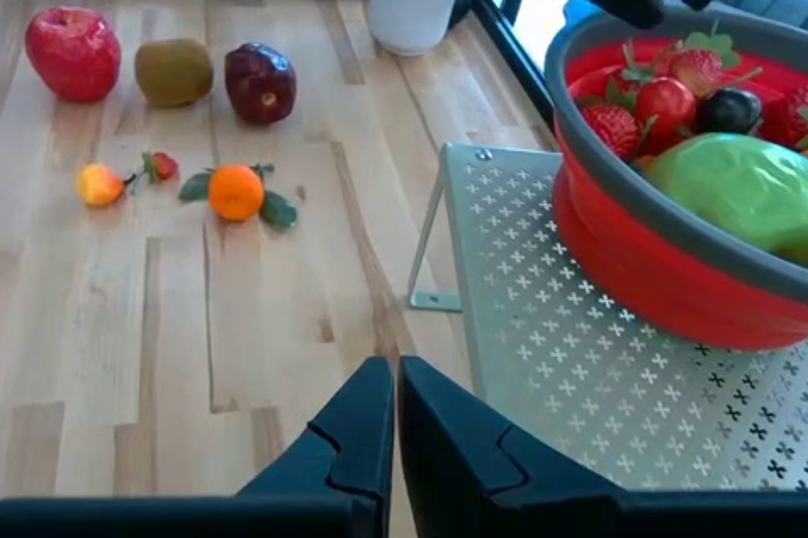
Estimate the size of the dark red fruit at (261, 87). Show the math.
Actual size ≈ 7.1 cm
Opposite edges: (258, 44), (264, 125)
Size in the image = √((264 - 258)² + (125 - 44)²) = 81 px
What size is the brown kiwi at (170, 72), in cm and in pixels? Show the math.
Actual size ≈ 6.5 cm
Opposite edges: (137, 77), (211, 68)
Size in the image = √((211 - 137)² + (77 - 68)²) = 75 px
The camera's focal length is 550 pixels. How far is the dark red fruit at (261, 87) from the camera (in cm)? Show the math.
Distance from the camera = focal length · actual size / size in the image = 550 · 7.1 / 81 = 48.2 cm
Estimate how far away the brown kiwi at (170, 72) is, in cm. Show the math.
Distance from the camera = focal length · actual size / size in the image = 550 · 6.5 / 75 = 47.7 cm
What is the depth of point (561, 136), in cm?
22.6
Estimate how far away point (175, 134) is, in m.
0.504
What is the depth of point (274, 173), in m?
0.488
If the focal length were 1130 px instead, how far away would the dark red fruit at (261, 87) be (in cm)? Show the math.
Distance from the camera = focal length · actual size / size in the image = 1130 · 7.1 / 81 = 99.0 cm
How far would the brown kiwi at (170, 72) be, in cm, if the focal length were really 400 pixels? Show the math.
Distance from the camera = focal length · actual size / size in the image = 400 · 6.5 / 75 = 34.7 cm
